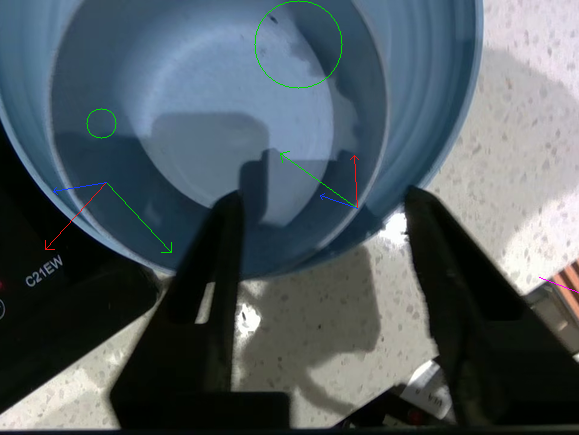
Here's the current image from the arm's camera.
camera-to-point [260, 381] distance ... 18.2 centimetres
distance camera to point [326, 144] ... 16.5 centimetres
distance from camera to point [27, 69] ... 15.7 centimetres
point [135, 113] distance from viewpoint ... 16.2 centimetres
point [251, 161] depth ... 16.7 centimetres
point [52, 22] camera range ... 16.0 centimetres
